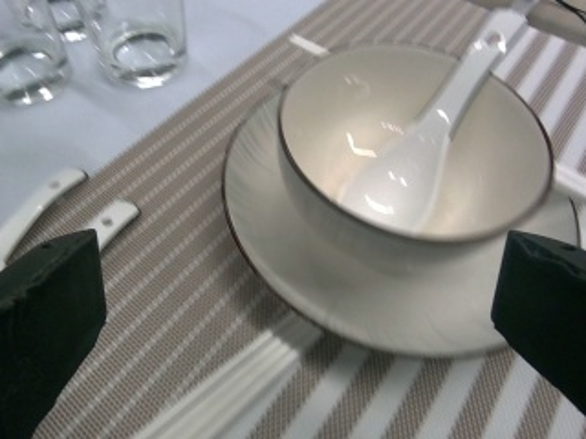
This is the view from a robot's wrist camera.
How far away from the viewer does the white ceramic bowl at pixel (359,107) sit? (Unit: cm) Roughly 22.0 cm
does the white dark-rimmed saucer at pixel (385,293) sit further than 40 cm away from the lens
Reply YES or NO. NO
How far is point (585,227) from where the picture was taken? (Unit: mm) Roughly 245 mm
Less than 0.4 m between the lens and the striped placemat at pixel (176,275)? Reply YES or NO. YES
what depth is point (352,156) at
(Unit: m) Roughly 0.222 m
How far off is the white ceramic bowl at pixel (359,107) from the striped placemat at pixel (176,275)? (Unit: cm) Roughly 13.3 cm
